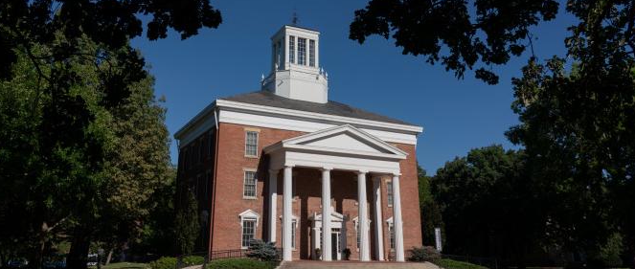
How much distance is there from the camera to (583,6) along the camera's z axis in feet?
38.3

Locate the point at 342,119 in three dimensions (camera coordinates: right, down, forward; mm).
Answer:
(1796, -1115, 37992)

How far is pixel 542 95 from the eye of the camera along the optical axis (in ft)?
39.4

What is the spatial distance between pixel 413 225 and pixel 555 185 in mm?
10844

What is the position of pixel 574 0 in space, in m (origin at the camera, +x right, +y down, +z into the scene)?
(5.40, -2.82, 11.21)

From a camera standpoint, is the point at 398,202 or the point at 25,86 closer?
the point at 25,86

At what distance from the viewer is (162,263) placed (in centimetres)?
2915

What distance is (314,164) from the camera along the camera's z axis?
33.9 meters

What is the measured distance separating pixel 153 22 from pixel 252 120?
86.9ft

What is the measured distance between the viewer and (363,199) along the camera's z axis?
34.8 metres

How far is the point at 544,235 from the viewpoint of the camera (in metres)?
46.0

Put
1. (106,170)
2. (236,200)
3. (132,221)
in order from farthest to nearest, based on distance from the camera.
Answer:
(132,221) > (236,200) > (106,170)

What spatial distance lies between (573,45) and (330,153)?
77.5 ft

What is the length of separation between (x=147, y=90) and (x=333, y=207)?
50.9ft

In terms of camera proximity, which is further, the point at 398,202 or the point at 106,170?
the point at 398,202

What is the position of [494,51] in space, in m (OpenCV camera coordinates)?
(3.50, -1.65, 10.45)

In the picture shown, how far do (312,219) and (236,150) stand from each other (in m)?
7.02

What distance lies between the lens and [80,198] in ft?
83.1

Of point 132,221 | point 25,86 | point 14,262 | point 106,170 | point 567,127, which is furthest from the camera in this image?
point 14,262

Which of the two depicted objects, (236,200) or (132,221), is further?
(132,221)

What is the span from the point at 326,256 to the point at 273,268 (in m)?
4.01

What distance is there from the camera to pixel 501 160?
168ft

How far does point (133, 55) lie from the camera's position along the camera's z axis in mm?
10570
